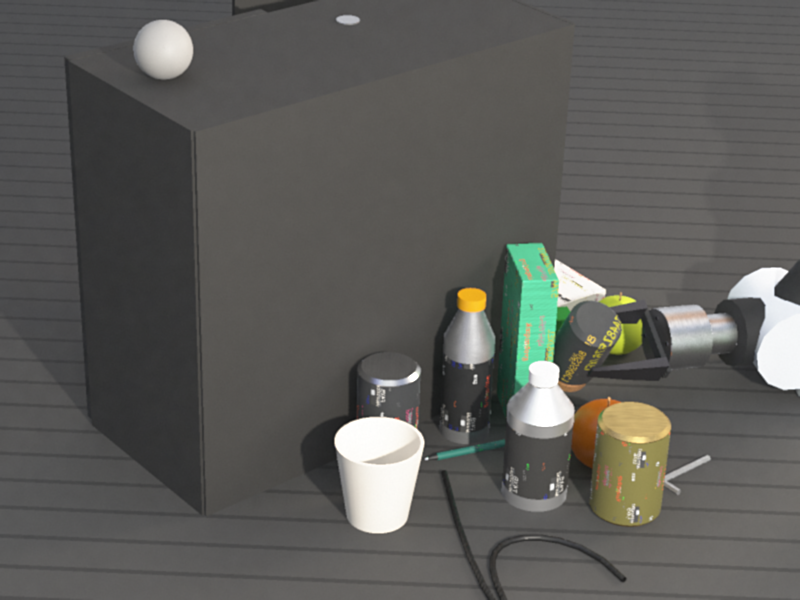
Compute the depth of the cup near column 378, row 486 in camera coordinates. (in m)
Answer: ~1.75 metres
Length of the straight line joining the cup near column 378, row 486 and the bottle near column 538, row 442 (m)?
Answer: ~0.17 metres
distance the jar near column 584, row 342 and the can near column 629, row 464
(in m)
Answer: ~0.18 metres
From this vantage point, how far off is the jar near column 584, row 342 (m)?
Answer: ~1.89 metres
